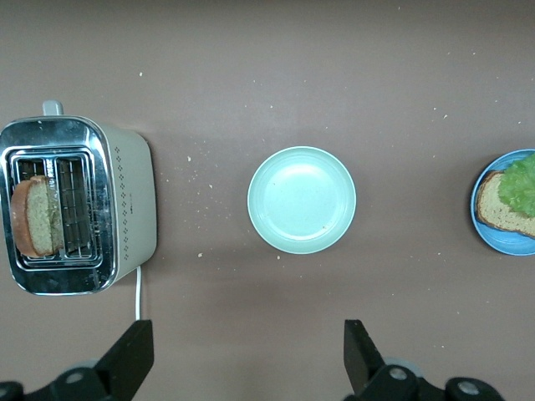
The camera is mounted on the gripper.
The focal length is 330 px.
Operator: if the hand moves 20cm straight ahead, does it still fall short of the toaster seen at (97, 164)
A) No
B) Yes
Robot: B)
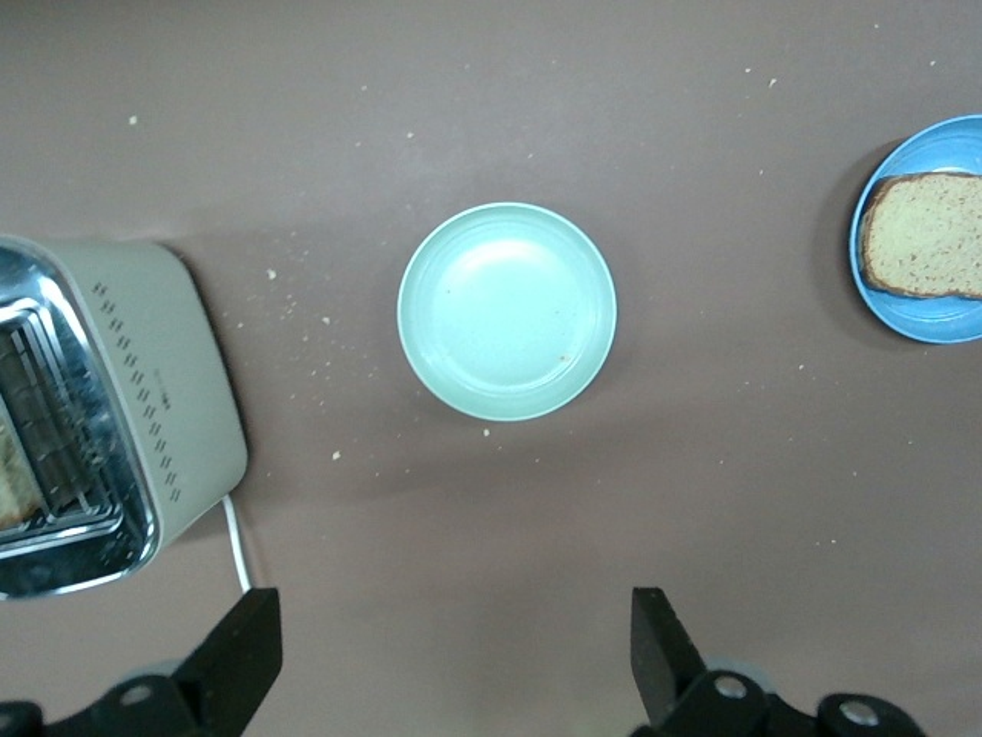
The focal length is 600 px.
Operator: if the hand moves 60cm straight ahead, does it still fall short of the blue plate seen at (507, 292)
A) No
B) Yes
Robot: A)
